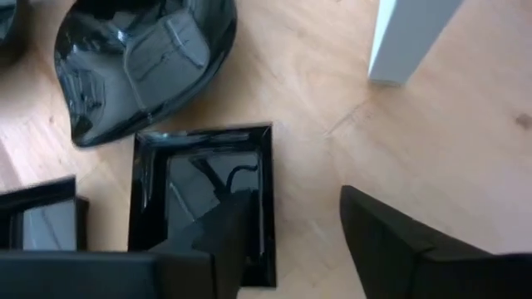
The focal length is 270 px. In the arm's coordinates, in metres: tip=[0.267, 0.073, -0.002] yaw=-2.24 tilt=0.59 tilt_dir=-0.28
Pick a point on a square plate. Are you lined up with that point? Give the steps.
Square plate: pixel (204, 203)
Where the gripper would land: (294, 196)
Gap right in the picture ≈ -0.038 m
Gap up in the picture ≈ -0.003 m
Picture right, in the arm's axes = (cos(yaw), sin(yaw)) = (cos(-2.24), sin(-2.24)) = (-0.620, -0.784)
Picture up, in the arm's axes = (-sin(yaw), cos(yaw)) = (0.784, -0.620)
Move = gap right * picture right + gap up * picture up = -0.038 * (-0.620, -0.784) + (-0.003) * (0.784, -0.620) = (0.021, 0.032) m
Goal = tip + move = (0.267, 0.073) + (0.021, 0.032) = (0.288, 0.105) m
Length of the move = sqrt(0.021^2 + 0.032^2) = 0.038 m
Lined up (within 0.02 m)? 0.038 >= 0.02, so no
